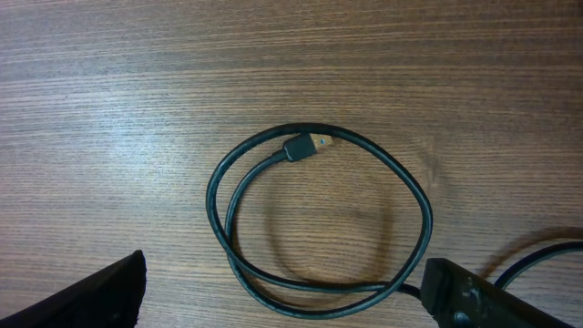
point <312, 153> depth	7.7 in.
point <323, 284> camera range	8.0 in.
point <203, 175> range from camera	8.3 in.
point <139, 223> camera depth	8.6 in.
point <378, 290> distance from point <215, 244>	4.6 in.
